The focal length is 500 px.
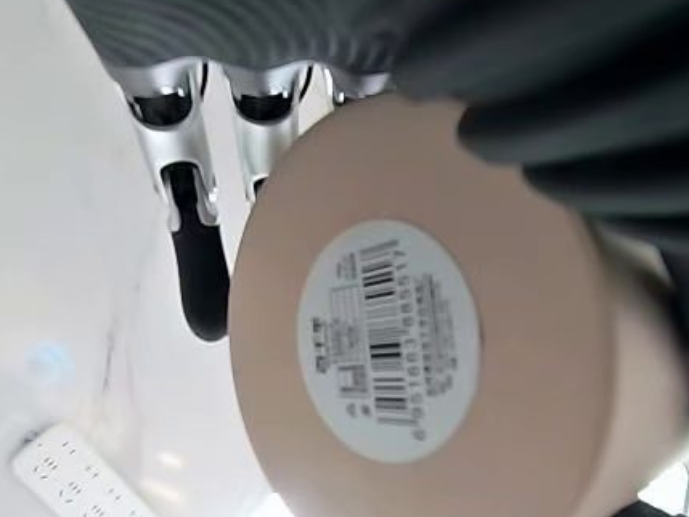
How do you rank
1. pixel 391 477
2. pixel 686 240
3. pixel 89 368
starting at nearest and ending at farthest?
pixel 686 240
pixel 391 477
pixel 89 368

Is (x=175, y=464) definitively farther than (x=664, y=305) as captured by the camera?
Yes

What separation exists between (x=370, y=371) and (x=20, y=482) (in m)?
0.622

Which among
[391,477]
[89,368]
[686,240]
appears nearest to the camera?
[686,240]

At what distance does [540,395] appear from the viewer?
0.070m

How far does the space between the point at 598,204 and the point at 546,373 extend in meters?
0.024

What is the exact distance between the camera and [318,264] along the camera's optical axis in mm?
95

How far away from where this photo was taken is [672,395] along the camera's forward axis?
0.082 metres

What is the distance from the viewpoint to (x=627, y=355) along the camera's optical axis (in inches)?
2.73

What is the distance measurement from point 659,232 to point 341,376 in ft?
0.179

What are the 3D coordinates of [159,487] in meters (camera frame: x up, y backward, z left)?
(-0.304, -0.635, 0.246)

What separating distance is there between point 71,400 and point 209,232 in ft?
1.867

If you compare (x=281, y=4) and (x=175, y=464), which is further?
(x=175, y=464)

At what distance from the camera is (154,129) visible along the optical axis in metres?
0.124

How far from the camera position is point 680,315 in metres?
0.081

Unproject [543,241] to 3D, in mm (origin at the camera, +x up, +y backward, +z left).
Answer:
(2, -71, -28)

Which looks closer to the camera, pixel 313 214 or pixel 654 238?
pixel 654 238

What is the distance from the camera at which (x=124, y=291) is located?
0.673m

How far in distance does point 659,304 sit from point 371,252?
4.5 centimetres

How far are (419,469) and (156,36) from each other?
84 mm

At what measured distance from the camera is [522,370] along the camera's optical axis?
0.072 m

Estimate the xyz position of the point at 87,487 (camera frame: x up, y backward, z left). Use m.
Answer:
(-0.268, -0.560, 0.302)

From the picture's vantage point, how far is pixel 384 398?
0.085 m
